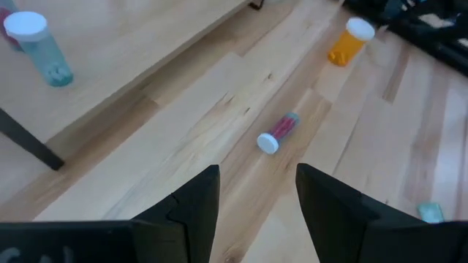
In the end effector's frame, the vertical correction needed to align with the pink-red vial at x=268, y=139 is 0.046 m down.
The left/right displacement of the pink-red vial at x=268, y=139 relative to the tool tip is 0.027 m right.
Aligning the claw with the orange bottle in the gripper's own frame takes 0.179 m right and 0.078 m up.
